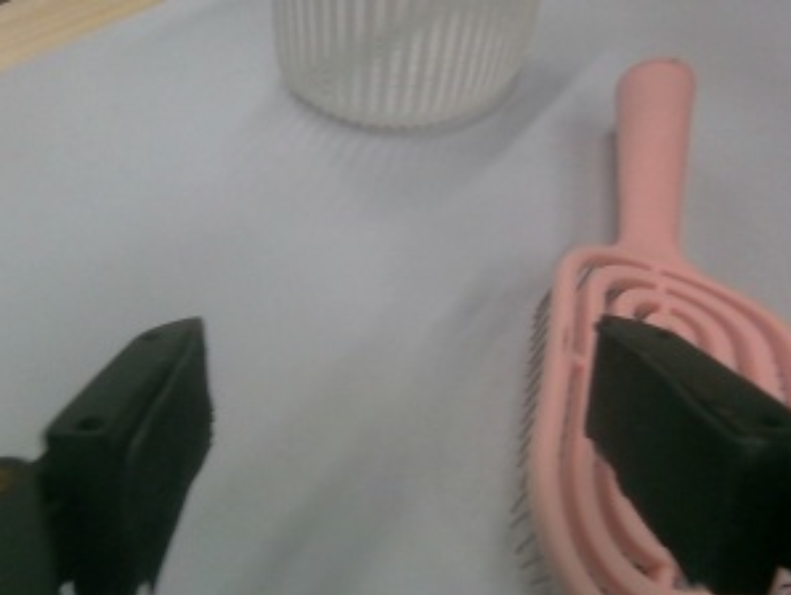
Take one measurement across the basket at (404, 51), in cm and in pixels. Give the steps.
Actual span ≈ 10.7 cm
Edges: (280, 65), (518, 65)
Apparent span = 518 - 280 = 238 px
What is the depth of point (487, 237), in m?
0.221
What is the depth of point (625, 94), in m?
0.235
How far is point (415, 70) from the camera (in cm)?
22.7
